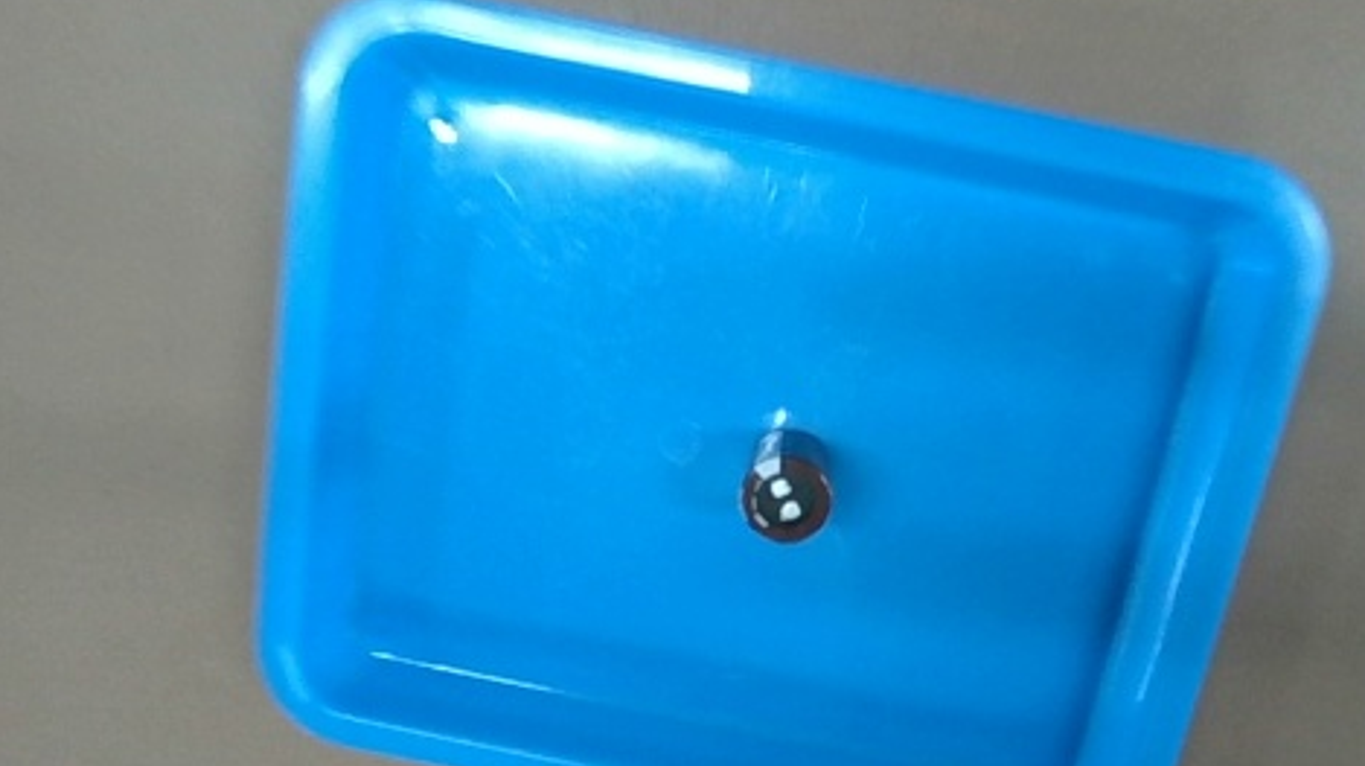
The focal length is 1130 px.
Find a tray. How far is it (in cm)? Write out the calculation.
Location: (429, 353)
Edge pixels: (278, 346), (1245, 540)
Apparent size = √((1245 - 278)² + (540 - 346)²) = 986 px
Real size ≈ 33.3 cm
Depth = focal length × real size / apparent size = 1130 × 33.3 / 986 = 38.2 cm
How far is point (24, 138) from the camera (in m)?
0.386
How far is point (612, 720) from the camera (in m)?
0.429
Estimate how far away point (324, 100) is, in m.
0.351
